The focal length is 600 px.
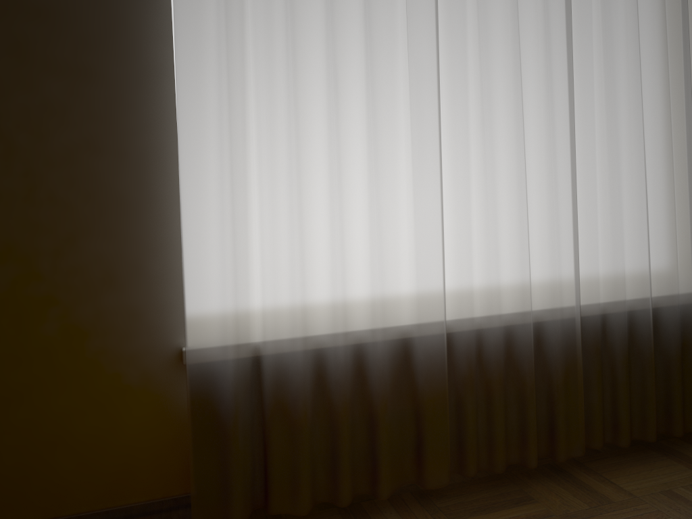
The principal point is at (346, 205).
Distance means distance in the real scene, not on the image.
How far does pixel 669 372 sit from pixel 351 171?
1239mm

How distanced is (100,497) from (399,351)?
85cm

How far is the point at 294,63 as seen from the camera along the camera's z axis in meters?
1.54

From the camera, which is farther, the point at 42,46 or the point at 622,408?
the point at 622,408

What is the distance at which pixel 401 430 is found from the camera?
5.46 ft

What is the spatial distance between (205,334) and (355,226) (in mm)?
481

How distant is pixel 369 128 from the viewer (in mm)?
1590

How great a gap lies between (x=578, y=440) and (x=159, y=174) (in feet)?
4.73

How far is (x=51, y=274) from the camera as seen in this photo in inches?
57.5

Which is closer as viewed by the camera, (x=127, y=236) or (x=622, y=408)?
(x=127, y=236)

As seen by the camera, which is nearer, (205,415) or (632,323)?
(205,415)

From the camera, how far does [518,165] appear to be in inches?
68.3

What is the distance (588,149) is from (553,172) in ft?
0.57

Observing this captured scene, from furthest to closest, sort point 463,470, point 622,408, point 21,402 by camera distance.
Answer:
point 622,408 → point 463,470 → point 21,402

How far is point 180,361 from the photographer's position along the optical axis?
5.09 feet

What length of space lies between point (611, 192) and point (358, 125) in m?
0.84

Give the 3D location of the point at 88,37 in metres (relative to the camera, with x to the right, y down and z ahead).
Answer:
(-0.64, -0.42, 1.49)

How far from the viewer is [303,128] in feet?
5.14

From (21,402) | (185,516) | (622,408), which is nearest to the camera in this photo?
(21,402)

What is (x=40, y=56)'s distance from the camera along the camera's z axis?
4.78 feet

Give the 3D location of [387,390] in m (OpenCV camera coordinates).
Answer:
(0.11, 0.50, 1.61)

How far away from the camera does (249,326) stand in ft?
5.07

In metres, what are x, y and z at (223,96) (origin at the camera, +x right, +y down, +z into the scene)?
(-0.30, -0.27, 1.48)
